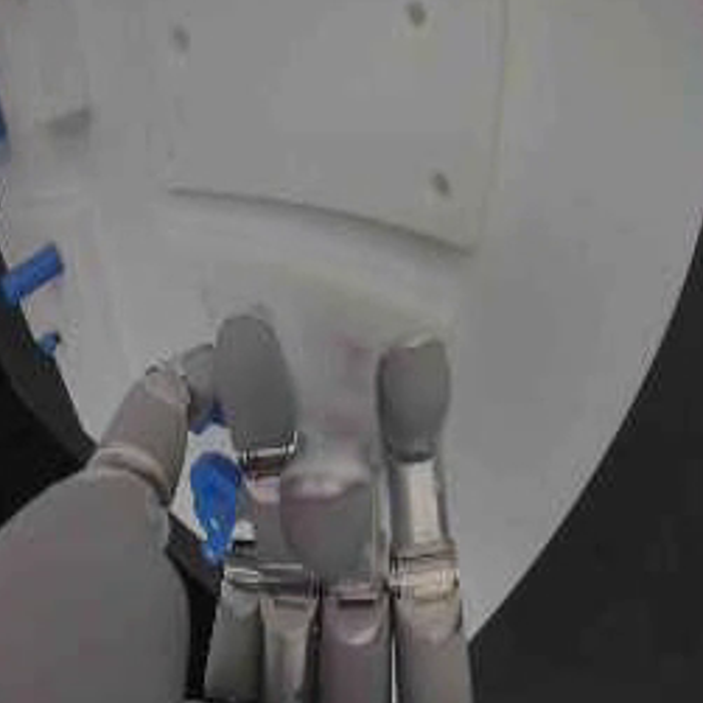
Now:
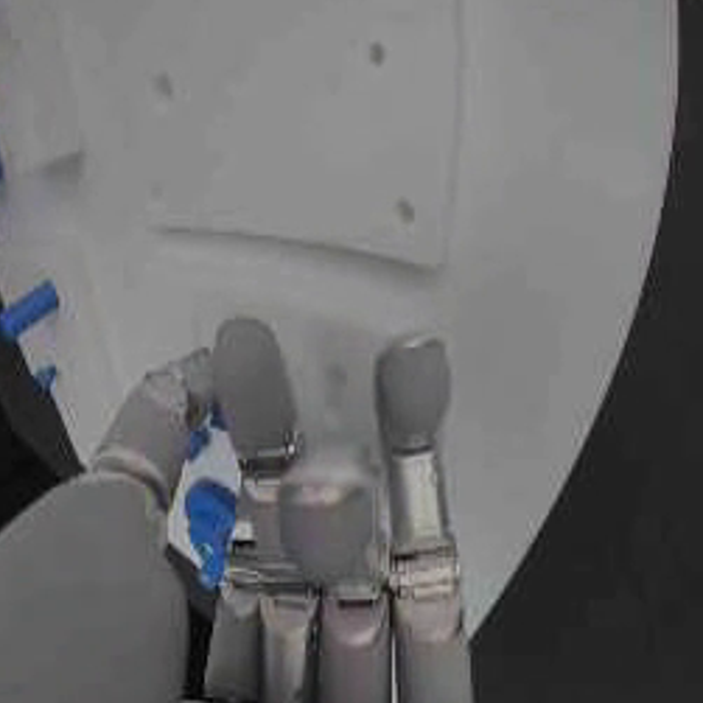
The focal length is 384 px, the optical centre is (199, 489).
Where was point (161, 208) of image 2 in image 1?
[173, 169]
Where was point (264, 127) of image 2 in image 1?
[289, 86]
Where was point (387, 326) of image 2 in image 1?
[411, 306]
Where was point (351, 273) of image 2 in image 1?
[376, 247]
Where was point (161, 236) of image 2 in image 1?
[172, 199]
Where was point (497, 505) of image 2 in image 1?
[515, 500]
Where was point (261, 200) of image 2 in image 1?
[283, 164]
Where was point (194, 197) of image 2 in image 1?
[210, 158]
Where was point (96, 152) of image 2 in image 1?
[105, 109]
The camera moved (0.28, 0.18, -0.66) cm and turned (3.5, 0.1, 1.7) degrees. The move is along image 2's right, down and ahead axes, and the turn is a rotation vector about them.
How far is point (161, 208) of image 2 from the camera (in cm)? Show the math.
Match in image 1: (173, 169)
Lens distortion: too large to triangulate
Estimated depth ≈ 13.5 cm
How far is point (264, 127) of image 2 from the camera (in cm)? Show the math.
Match in image 1: (289, 86)
Lens distortion: too large to triangulate
Estimated depth ≈ 9.1 cm
